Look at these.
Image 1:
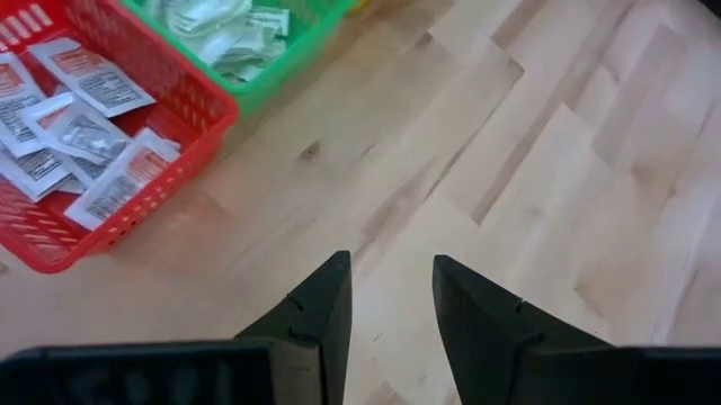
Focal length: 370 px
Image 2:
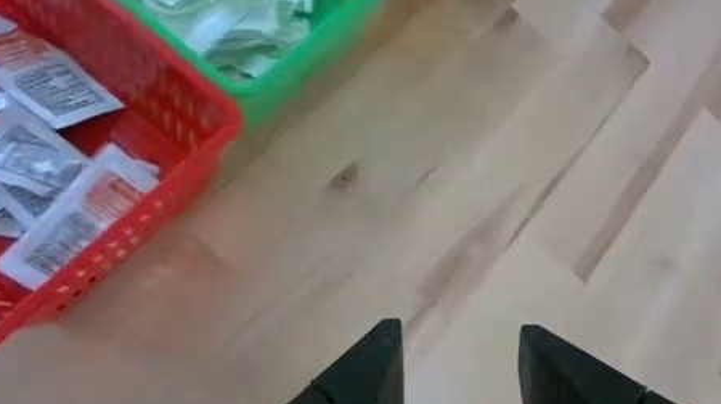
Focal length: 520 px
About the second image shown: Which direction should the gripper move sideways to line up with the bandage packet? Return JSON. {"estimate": "left"}
